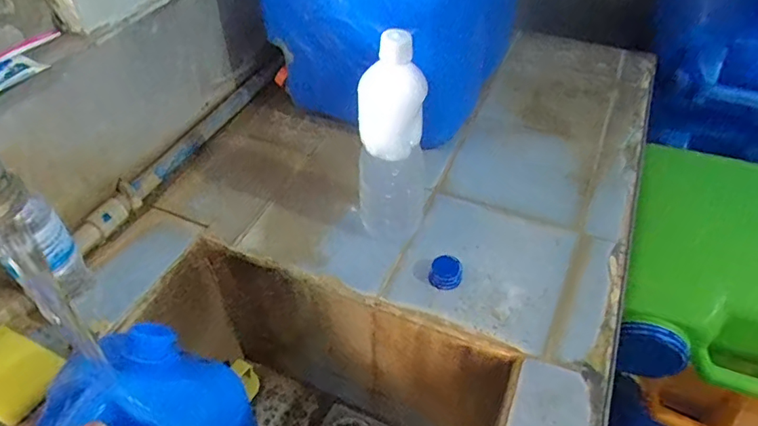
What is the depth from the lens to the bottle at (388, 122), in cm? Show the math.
Opposite edges: (392, 28), (392, 241)
Physical size across the line of sight ≈ 24.7 cm
Size in the image = 241 - 28 = 213 px
Focal length ≈ 520 px
Depth = focal length · physical size / size in the image = 520 · 24.7 / 213 = 60.3 cm
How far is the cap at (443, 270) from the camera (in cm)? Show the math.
Opposite edges: (445, 254), (445, 290)
Physical size across the line of sight ≈ 4.3 cm
Size in the image = 290 - 254 = 36 px
Depth = focal length · physical size / size in the image = 520 · 4.3 / 36 = 62.1 cm
